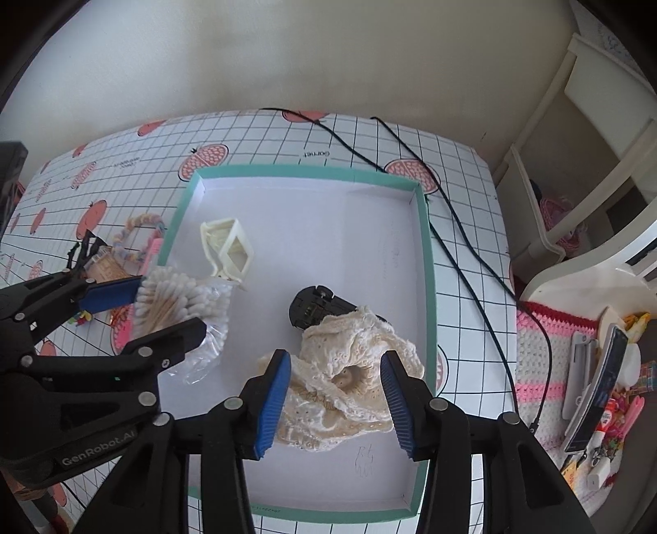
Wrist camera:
How far apart are the spot at (218, 292) and the teal-rimmed tray near (427, 263) in real space, point to point in inches? Reply in plain English. Straight-line distance, the spot at (218, 292) to the teal-rimmed tray near (427, 263): 6.3 inches.
Between the spot at (139, 314) and the teal-rimmed tray near (427, 263), which is nearer the lens? Reply in plain English. Weighing the teal-rimmed tray near (427, 263) against the spot at (139, 314) for camera distance, the nearer is the spot at (139, 314).
which one closer to camera, the spot at (218, 292) or the spot at (465, 182)? Reply in plain English. Comparing the spot at (218, 292) and the spot at (465, 182), the smaller distance from the camera belongs to the spot at (218, 292).
